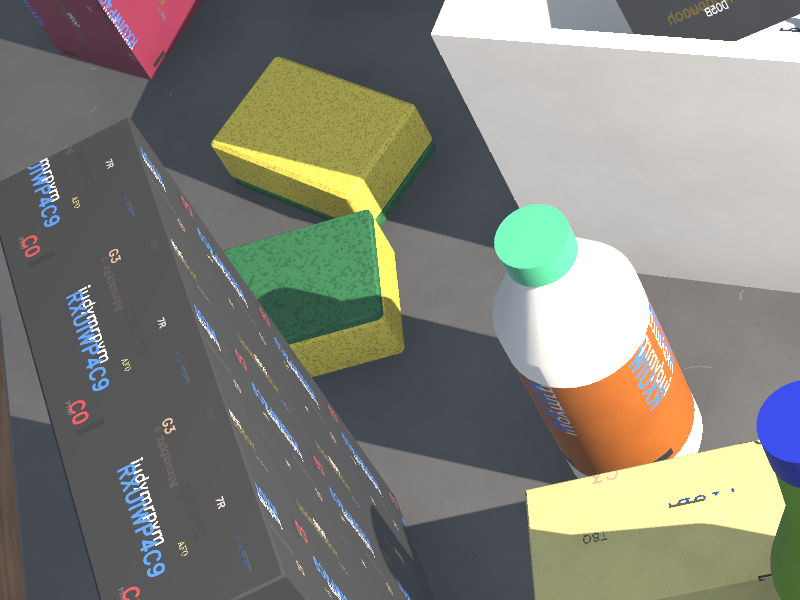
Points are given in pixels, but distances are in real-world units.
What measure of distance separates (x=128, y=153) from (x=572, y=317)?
19.8cm

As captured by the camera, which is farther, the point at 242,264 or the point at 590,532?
the point at 242,264

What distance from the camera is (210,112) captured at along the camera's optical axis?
1223mm

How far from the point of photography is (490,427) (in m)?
1.058

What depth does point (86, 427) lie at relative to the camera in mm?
761

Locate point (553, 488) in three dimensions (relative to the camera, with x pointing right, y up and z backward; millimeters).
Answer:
(61, -75, -940)

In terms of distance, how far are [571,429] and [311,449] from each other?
141 mm

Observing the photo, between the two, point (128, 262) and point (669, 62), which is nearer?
point (128, 262)

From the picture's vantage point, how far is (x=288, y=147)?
1143 mm

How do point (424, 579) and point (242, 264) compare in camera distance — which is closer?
point (424, 579)

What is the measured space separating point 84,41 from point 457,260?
0.266m

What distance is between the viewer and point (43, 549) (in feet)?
3.624

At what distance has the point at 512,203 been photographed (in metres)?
1.124

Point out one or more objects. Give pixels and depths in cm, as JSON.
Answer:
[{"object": "sponge", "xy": [323, 143], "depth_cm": 113.7}]

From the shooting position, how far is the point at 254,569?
70.9 centimetres

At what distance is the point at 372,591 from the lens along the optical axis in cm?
85.6

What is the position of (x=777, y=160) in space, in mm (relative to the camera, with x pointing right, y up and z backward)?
(153, 57, -957)

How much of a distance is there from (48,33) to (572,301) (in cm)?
45.8
